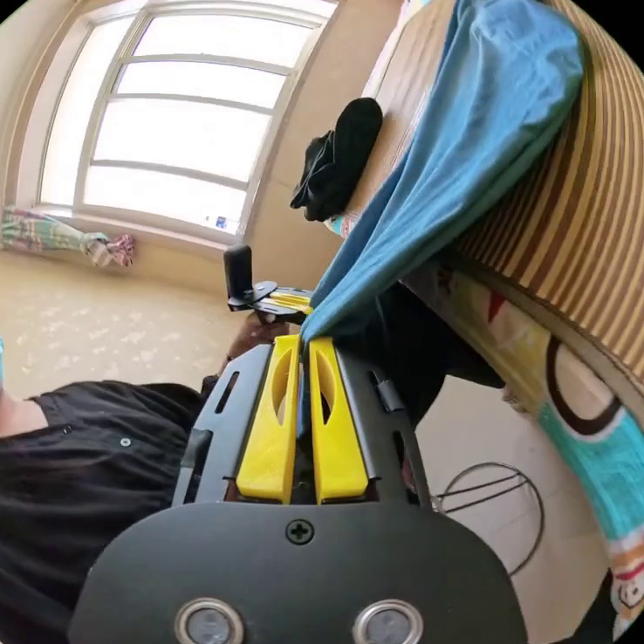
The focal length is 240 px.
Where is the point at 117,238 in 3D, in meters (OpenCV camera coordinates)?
(-1.334, -0.594, 1.231)

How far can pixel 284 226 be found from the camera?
58.59 inches

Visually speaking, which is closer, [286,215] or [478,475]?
[478,475]

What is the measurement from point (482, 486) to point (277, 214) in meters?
1.678

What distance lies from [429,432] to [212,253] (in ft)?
5.188

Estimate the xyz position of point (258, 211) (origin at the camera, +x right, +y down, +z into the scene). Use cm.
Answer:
(-37.7, -68.8, 141.2)

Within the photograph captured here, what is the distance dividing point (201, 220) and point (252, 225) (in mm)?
375

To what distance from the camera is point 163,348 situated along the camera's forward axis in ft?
3.401

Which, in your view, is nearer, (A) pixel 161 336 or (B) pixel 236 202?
(A) pixel 161 336

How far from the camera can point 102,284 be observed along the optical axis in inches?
46.77

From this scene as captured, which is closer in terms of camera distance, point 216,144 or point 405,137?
point 405,137

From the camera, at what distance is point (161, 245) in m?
1.371

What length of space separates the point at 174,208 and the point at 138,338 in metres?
0.952

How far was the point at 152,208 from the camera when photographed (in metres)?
1.369

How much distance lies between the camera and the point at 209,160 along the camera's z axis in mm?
1307

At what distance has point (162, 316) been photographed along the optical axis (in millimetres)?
1223

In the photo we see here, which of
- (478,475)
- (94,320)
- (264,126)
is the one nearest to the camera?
(478,475)

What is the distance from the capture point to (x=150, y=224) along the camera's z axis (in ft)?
4.537

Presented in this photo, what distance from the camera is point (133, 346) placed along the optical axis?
3.091 ft

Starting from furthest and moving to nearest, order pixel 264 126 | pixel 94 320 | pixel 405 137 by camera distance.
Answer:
pixel 264 126, pixel 94 320, pixel 405 137

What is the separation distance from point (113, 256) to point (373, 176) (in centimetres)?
162.3

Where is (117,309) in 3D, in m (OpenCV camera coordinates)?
(-1.140, -0.099, 1.082)

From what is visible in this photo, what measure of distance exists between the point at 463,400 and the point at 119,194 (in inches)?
94.67
